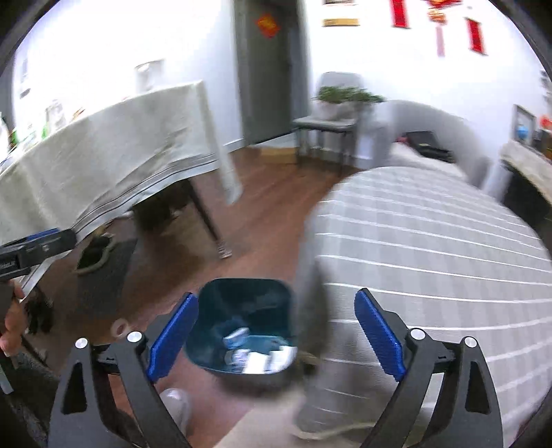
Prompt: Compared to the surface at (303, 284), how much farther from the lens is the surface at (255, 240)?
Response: 77.7 cm

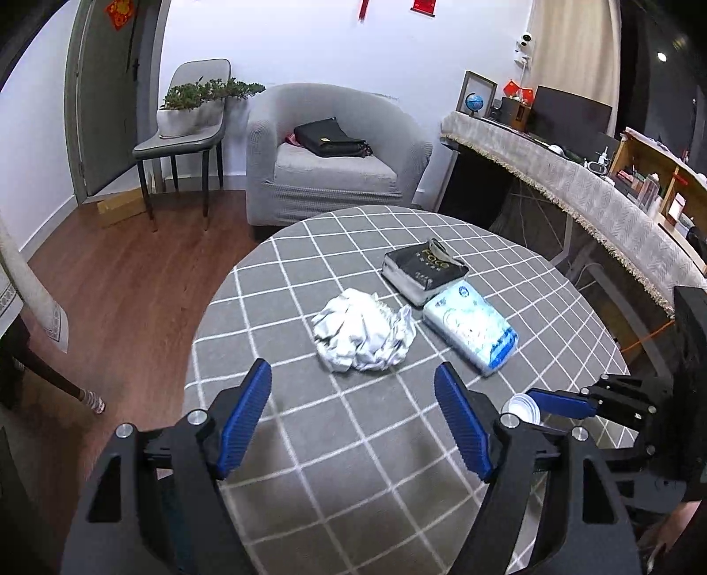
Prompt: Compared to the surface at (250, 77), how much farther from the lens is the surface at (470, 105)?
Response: 18.5 cm

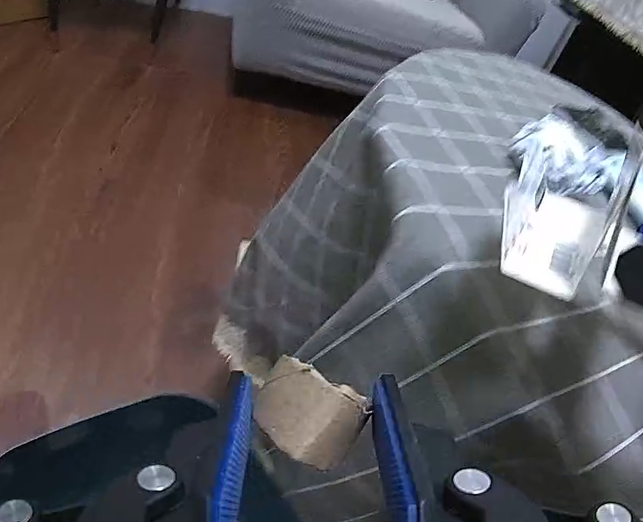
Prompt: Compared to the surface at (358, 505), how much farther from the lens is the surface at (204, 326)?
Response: 49.5 cm

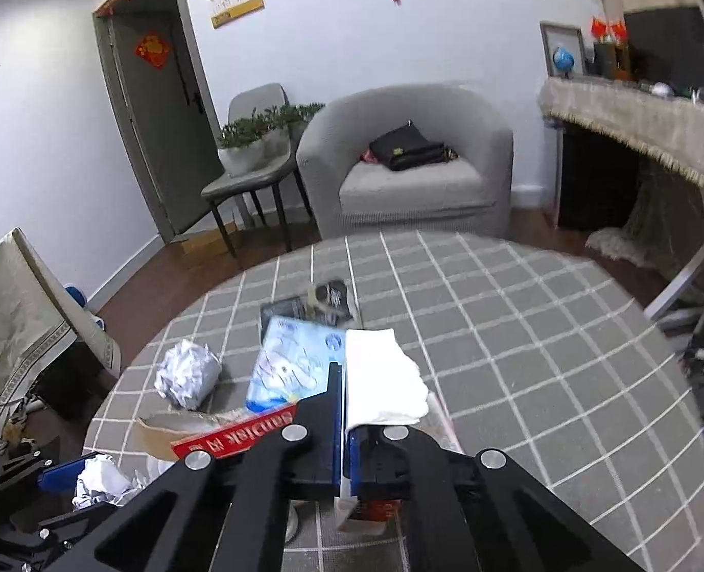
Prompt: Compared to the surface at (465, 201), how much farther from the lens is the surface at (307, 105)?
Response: 32.1 cm

